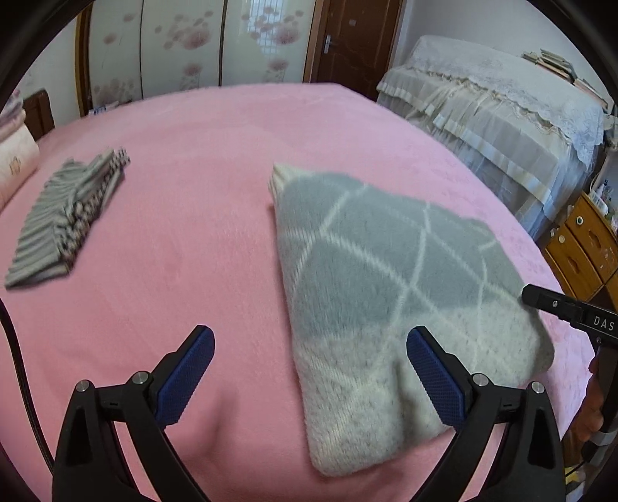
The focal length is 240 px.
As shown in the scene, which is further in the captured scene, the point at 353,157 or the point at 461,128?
the point at 461,128

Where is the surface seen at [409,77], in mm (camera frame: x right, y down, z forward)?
(696, -1275, 1158)

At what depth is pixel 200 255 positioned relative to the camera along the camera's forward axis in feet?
0.75

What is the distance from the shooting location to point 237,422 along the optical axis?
136 millimetres

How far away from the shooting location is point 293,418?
143mm

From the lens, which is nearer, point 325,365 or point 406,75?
point 325,365

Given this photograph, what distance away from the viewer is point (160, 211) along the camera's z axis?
26.9 cm

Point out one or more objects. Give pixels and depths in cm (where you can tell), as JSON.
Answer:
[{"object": "folded striped garment", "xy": [69, 216]}, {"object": "pink bed", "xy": [192, 192], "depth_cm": 29.7}, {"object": "lace-covered bed", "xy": [502, 123]}]

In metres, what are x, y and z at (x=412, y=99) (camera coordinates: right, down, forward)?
(0.682, -1.062, 1.182)

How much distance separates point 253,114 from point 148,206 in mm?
468

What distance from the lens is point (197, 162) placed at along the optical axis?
357 millimetres

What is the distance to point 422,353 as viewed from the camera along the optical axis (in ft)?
0.30

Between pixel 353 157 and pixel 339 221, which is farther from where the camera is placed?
pixel 353 157

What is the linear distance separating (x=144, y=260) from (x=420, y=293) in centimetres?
26.5

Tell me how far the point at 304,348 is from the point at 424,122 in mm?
1479

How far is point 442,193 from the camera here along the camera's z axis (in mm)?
379

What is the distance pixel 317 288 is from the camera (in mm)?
149

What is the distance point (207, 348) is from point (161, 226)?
0.22m
